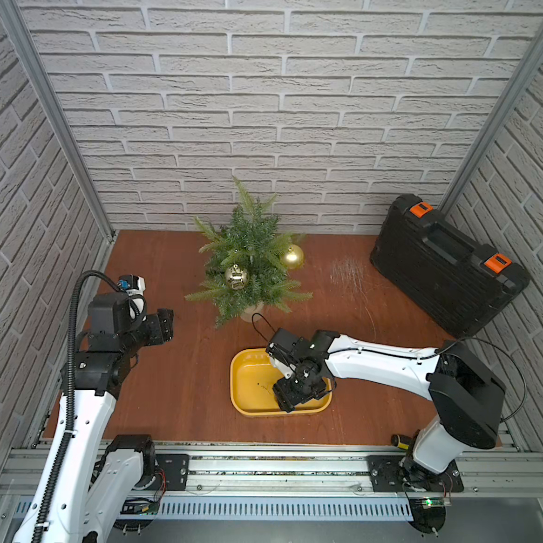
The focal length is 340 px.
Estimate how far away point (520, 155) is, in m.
0.854
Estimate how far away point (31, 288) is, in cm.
83.7
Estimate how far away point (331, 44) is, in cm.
79.6
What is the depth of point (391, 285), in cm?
108.6
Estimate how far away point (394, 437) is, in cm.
79.5
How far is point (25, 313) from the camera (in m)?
0.822
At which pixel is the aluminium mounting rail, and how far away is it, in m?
(539, 472), 0.787 m
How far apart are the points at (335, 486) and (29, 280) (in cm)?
86.5
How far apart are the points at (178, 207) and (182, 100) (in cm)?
37.6
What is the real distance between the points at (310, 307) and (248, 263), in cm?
30.5
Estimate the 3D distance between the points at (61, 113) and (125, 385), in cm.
75.0
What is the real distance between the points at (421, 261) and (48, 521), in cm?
92.7
